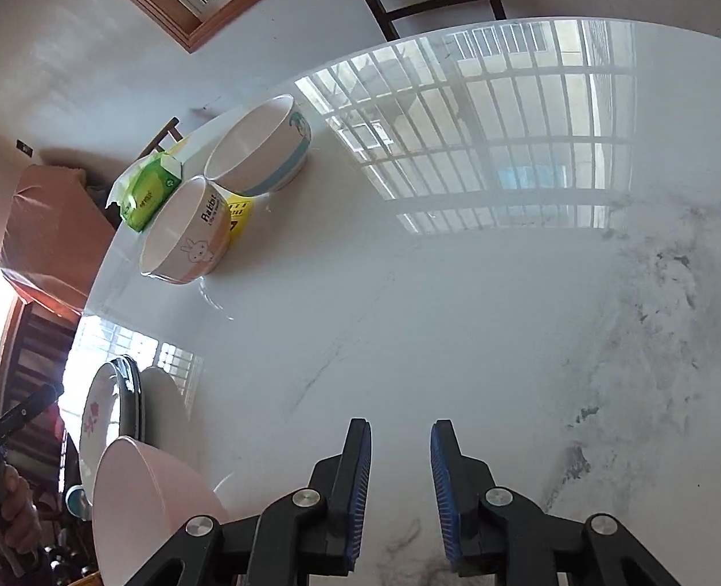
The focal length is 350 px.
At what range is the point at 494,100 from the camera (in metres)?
0.252

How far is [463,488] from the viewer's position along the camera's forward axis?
7.3 centimetres

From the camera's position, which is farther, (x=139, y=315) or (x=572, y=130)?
(x=139, y=315)

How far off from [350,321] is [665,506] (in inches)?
8.00

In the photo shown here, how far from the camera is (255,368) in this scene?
247 millimetres

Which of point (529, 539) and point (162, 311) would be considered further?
point (162, 311)

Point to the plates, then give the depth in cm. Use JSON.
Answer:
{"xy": [104, 410], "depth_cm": 34.8}

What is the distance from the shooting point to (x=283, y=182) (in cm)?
32.1

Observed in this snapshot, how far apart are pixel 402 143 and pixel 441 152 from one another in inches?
1.71

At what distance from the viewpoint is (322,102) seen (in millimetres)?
399

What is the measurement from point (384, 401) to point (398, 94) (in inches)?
11.66

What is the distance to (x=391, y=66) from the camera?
0.365 m

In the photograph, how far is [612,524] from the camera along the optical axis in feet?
0.167

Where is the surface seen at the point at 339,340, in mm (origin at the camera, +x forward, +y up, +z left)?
(218, -29, 13)

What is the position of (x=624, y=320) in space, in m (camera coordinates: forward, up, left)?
(0.137, -0.009, -0.128)

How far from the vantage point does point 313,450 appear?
0.194m

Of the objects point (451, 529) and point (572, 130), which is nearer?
point (451, 529)

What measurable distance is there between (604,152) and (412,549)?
0.265 meters

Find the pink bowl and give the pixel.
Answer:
(141, 501)
